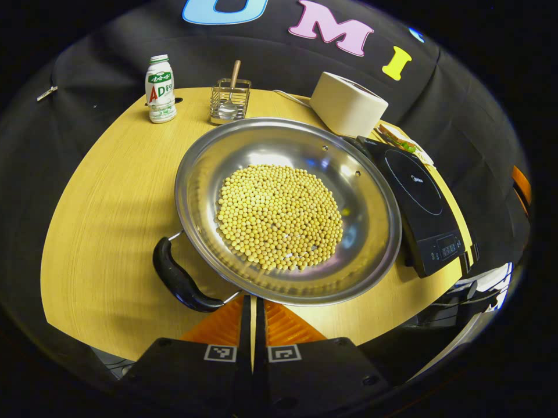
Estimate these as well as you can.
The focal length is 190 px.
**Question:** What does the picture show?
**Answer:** A metal pan full of small round yellowish beans sits on a wooden table, seen from a robot gripper's camera.

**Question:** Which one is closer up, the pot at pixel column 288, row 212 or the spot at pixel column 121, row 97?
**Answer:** The pot at pixel column 288, row 212

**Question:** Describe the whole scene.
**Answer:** A shiny metal pan with a black handle holds many small, round, pale yellow beans on a light wooden table. Around it are a white bottle with a green and red label, a wire basket holding utensils, a white boxy object and a black cooktop. Dark fabric with colorful letters hangs behind, and the gripper's orange and black fingers show at the bottom.

